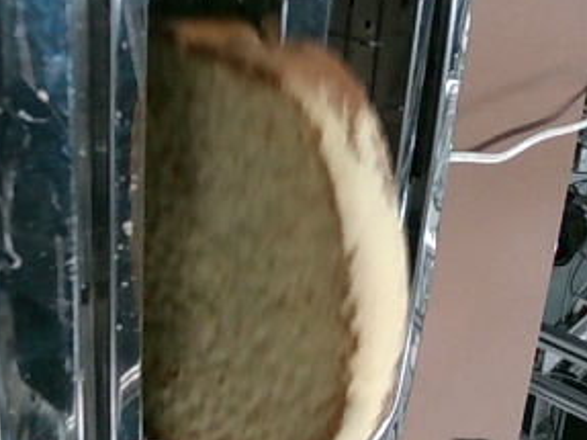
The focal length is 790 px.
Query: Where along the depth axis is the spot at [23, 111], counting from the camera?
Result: 14.1 centimetres
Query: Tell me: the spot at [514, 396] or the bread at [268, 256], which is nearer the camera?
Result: the bread at [268, 256]
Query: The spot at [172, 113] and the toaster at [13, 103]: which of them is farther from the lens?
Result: the spot at [172, 113]
